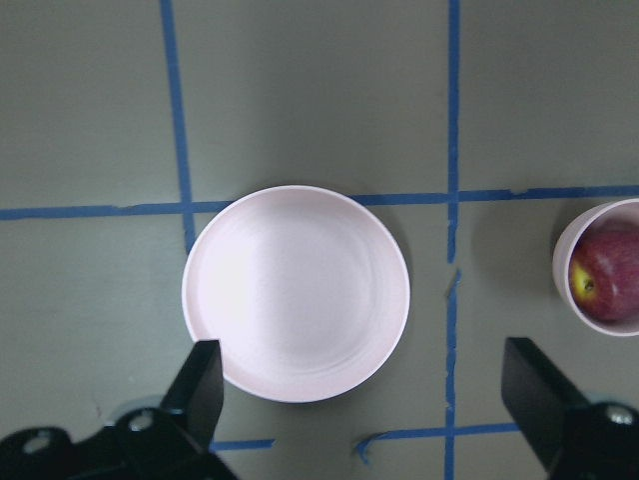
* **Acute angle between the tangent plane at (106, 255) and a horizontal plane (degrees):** 0
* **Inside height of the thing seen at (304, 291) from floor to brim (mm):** 25
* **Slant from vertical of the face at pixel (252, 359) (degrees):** 59
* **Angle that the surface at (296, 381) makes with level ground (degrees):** 49
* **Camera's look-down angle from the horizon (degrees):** 79
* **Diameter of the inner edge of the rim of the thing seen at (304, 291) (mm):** 188
